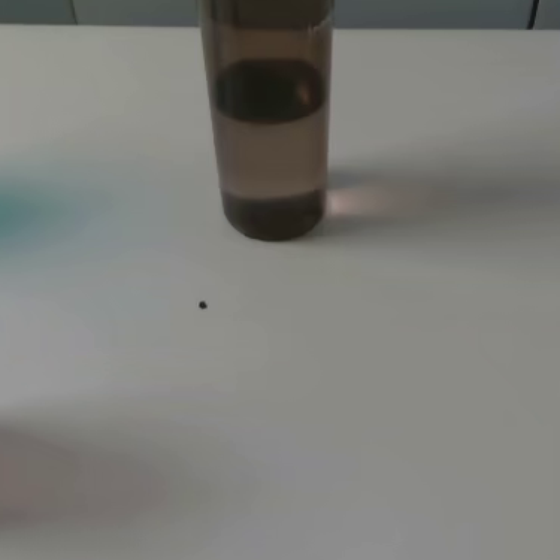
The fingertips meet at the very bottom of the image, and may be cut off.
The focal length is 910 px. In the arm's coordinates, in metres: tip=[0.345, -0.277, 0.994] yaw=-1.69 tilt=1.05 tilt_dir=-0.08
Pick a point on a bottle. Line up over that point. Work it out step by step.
Bottle: pixel (269, 105)
Where the gripper would land: below the image
Offset right in the image ≈ -0.003 m
Offset up in the image ≈ 0.300 m
Image right, in the arm's axes = (cos(yaw), sin(yaw)) = (cos(-1.69), sin(-1.69)) = (-0.119, -0.993)
Image up, in the arm's axes = (-sin(yaw), cos(yaw)) = (0.993, -0.119)
Move = offset right × image right + offset up × image up = -0.003 × (-0.119, -0.993) + 0.300 × (0.993, -0.119) = (0.298, -0.033) m
New position = tip + move = (0.345, -0.277) + (0.298, -0.033) = (0.643, -0.310) m
Length of the move = √(0.298² + (-0.033)²) = 0.300 m
Already lined up (within 0.02 m)? 0.300 ≥ 0.02, so no
